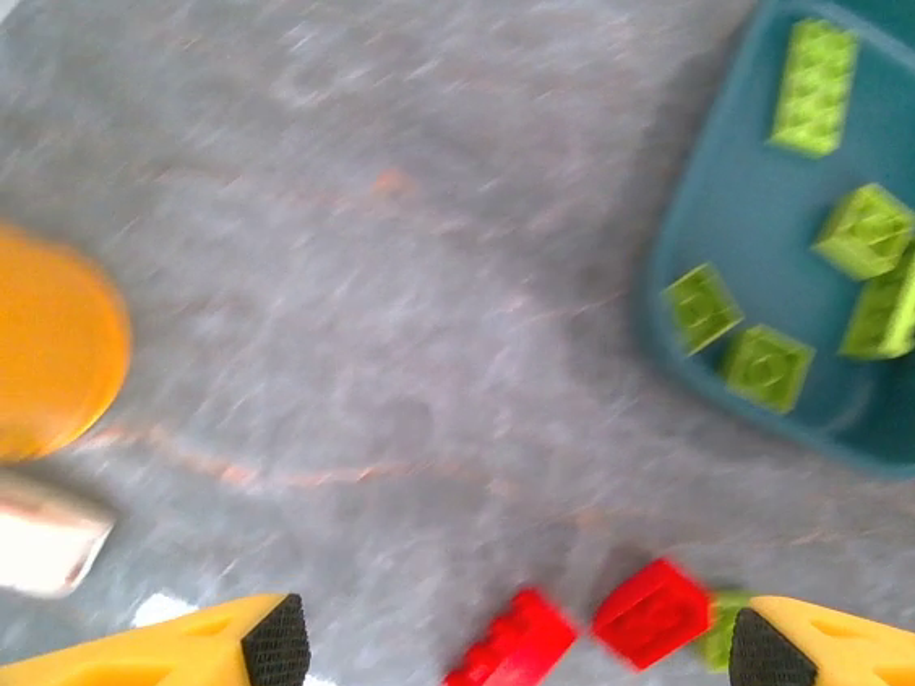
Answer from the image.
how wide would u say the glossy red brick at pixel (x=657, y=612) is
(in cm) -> Approx. 4.9 centimeters
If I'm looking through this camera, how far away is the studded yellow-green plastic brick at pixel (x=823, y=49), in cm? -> Approx. 32.5 centimeters
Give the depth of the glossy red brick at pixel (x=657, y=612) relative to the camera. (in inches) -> Approx. 11.2 inches
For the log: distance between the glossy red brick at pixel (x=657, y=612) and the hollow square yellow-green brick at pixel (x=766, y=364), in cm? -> Approx. 12.4 centimeters
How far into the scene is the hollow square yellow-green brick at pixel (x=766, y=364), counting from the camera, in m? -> Approx. 0.297 meters
